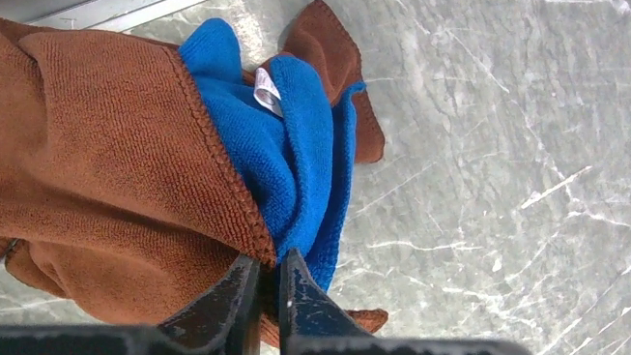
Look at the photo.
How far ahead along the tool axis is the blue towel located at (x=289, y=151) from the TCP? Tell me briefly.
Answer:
4.9 cm ahead.
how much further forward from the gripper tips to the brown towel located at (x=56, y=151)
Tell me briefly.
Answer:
About 4.1 cm.
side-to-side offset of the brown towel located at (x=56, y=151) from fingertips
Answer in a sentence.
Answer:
It's 9.0 cm left.
